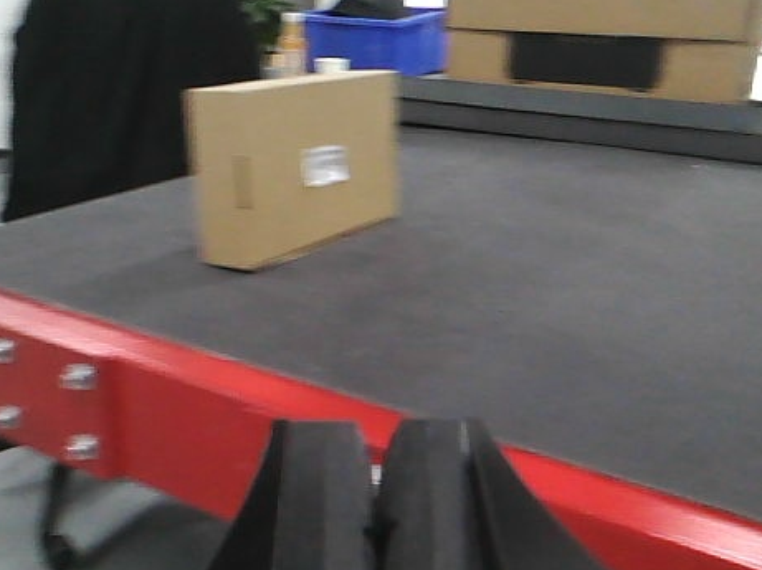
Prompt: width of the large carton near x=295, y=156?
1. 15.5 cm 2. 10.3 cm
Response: 1. 15.5 cm

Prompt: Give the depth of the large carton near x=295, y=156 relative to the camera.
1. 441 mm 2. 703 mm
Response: 2. 703 mm

